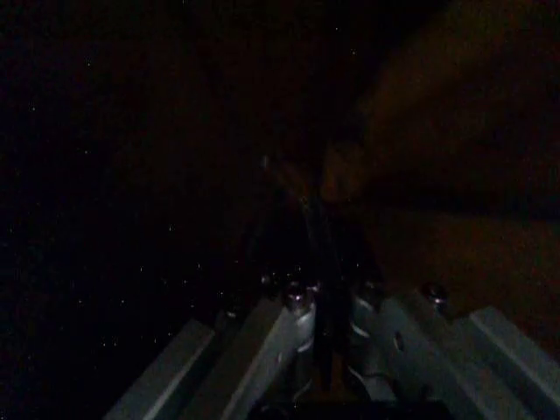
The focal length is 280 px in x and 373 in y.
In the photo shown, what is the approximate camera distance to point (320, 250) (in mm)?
108
